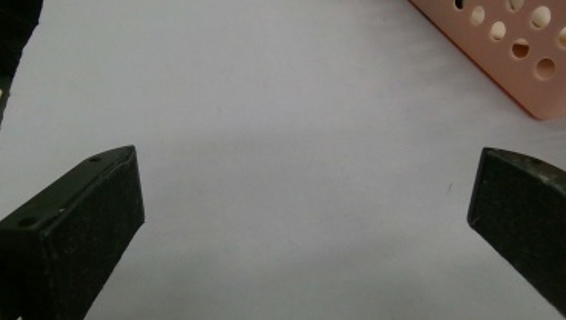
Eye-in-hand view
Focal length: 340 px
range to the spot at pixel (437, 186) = 14 centimetres
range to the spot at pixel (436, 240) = 12 centimetres
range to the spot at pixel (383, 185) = 14 centimetres
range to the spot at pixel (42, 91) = 16 centimetres
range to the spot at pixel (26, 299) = 5 centimetres
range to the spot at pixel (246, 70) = 18 centimetres
